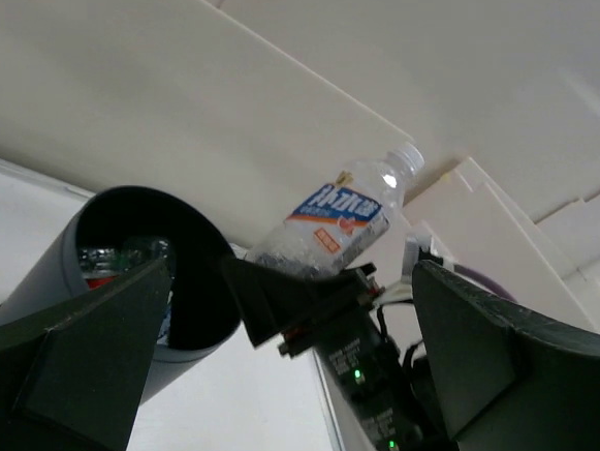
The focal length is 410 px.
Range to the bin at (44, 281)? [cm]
Around 40.2 centimeters.
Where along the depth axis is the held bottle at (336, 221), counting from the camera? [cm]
Around 34.2 centimeters.
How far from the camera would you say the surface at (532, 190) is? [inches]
Around 46.0 inches.
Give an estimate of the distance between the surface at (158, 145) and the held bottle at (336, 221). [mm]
Around 544 millimeters.
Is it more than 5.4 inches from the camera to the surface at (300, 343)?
Yes.
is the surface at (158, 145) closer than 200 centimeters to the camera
Yes.
